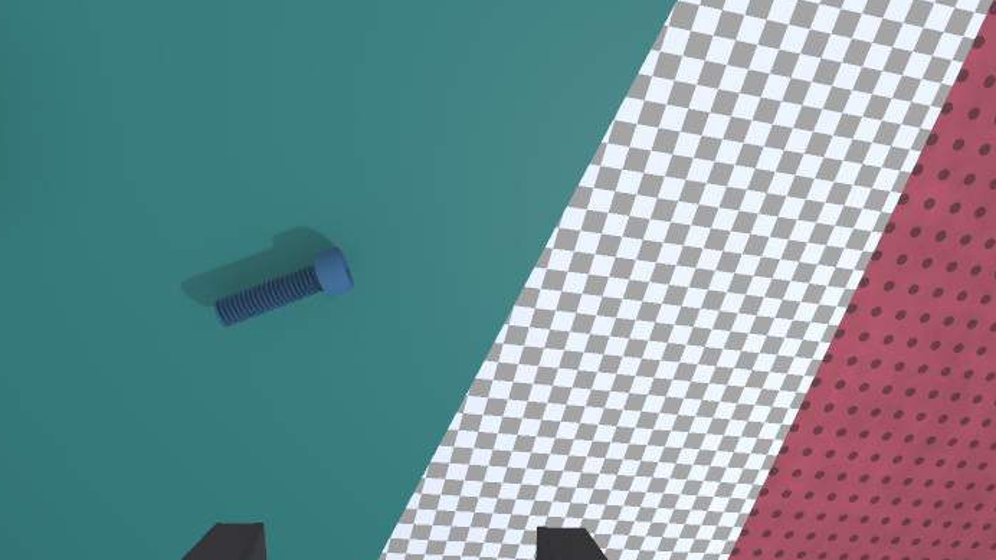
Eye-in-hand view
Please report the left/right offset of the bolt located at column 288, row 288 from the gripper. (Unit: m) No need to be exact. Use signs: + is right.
-0.04

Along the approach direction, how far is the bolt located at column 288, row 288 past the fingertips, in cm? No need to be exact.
13

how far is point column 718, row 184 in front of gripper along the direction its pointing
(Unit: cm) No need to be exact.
16

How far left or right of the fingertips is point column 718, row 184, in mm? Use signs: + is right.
102

